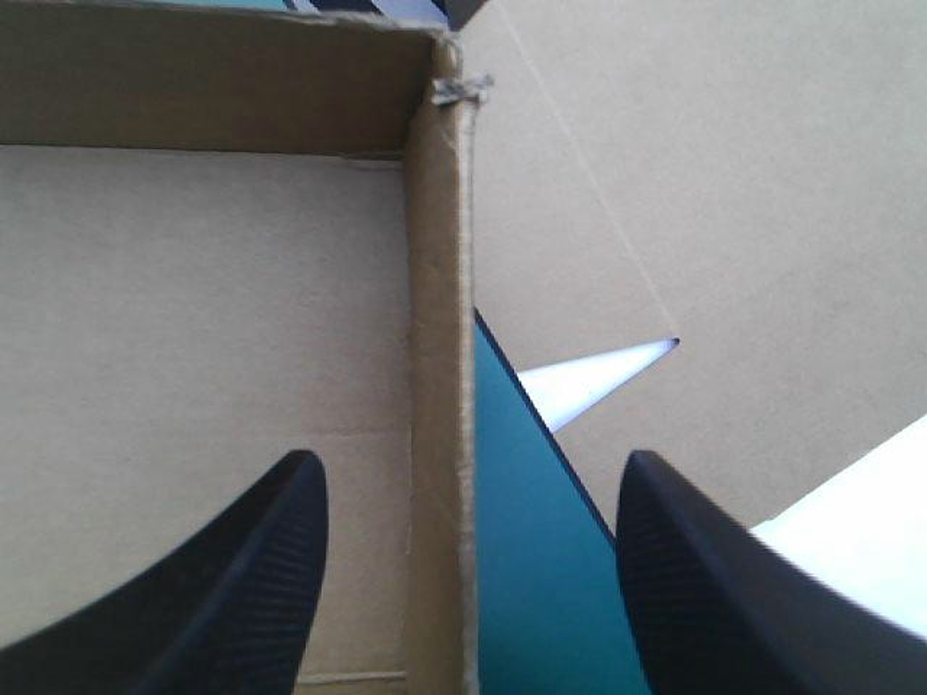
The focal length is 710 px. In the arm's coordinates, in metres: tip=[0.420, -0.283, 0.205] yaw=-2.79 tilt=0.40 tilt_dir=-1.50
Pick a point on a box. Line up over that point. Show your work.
Box: at (236, 187)
Spot straight below the gripper: (420, 413)
Gap right in the picture ≈ -0.063 m
Gap up in the picture ≈ 0.075 m
Picture right, in the arm's axes = (cos(yaw), sin(yaw)) = (cos(-2.79), sin(-2.79)) = (-0.939, -0.344)
Picture up, in the arm's axes = (-sin(yaw), cos(yaw)) = (0.344, -0.939)
Move = gap right * picture right + gap up * picture up = -0.063 * (-0.939, -0.344) + 0.075 * (0.344, -0.939) = (0.085, -0.049) m
Goal = tip + move = (0.420, -0.283) + (0.085, -0.049) = (0.505, -0.332) m
Distance to move = sqrt(0.085^2 + (-0.049)^2) = 0.098 m
Lined up to begin with (within 0.02 m)? 0.098 >= 0.02, so no
